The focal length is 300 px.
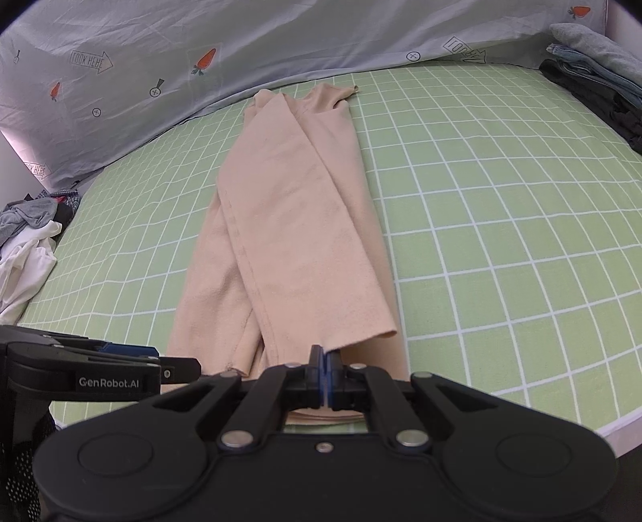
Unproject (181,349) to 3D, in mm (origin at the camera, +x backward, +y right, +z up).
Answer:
(-216, -117, -57)

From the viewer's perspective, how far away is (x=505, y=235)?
0.221 m

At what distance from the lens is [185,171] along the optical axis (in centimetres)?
42.3

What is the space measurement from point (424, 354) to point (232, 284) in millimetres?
161

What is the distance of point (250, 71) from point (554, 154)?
603 mm

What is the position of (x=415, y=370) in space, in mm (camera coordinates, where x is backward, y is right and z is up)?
(-182, 57, -60)

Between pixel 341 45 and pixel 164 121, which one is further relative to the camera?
pixel 164 121

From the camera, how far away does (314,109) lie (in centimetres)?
38.5

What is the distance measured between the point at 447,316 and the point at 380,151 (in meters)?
0.218

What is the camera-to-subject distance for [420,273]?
0.222 meters

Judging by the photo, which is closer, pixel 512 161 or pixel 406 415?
pixel 406 415

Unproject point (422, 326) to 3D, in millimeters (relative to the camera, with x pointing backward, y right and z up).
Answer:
(-198, 66, -33)

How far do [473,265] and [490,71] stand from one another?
20.56 inches

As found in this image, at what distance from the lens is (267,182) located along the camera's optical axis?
0.288 meters

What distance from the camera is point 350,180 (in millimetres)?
280

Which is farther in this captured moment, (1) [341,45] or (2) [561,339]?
(1) [341,45]

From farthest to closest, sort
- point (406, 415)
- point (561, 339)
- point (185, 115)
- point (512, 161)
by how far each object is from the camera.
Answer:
point (185, 115) → point (512, 161) → point (561, 339) → point (406, 415)

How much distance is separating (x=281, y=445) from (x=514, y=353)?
0.179 metres

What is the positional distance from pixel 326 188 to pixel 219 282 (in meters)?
0.122

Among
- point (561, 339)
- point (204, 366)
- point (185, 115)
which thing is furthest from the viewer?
point (185, 115)

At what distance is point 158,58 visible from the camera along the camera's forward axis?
0.449 m

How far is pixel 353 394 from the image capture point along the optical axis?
9.2cm

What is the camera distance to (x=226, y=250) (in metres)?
0.264
